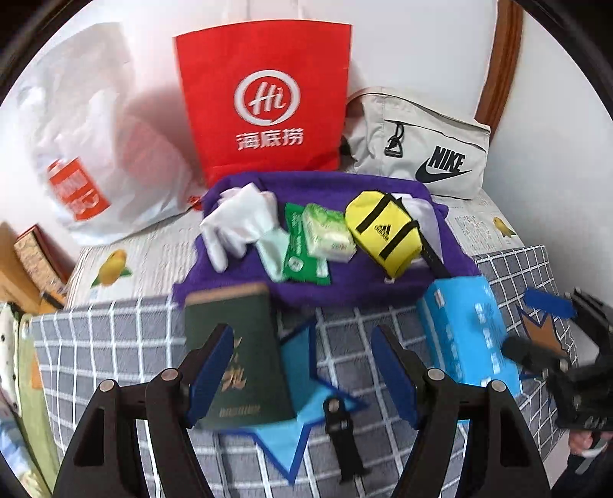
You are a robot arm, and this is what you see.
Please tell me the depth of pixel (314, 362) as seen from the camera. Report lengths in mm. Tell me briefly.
Looks like 225 mm.

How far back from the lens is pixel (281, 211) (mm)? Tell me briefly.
Looks like 337 mm.

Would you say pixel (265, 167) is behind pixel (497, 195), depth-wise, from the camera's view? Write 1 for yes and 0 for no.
0

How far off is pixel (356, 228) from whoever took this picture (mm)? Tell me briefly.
About 298 mm from the camera.

